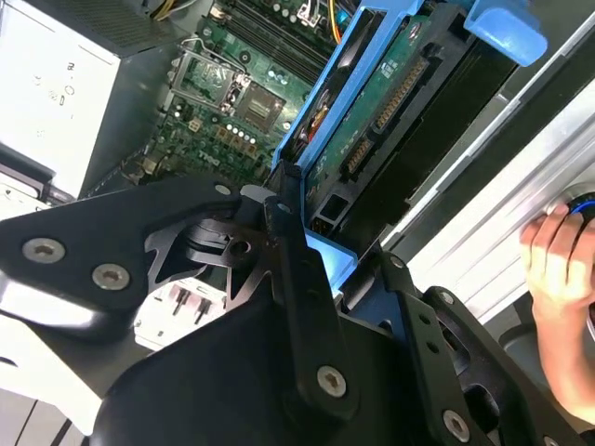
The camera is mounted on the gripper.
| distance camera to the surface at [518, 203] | 45.5 cm |
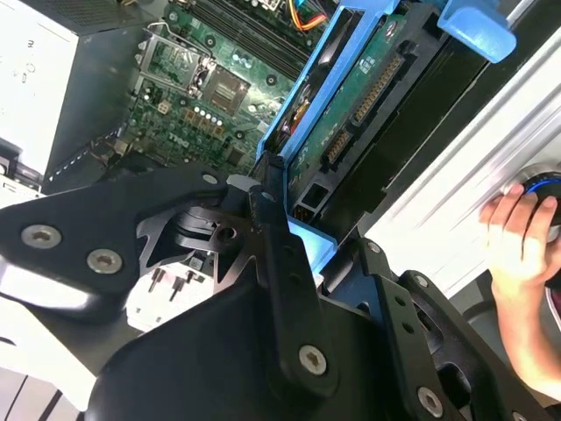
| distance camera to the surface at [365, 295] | 10.2 cm |
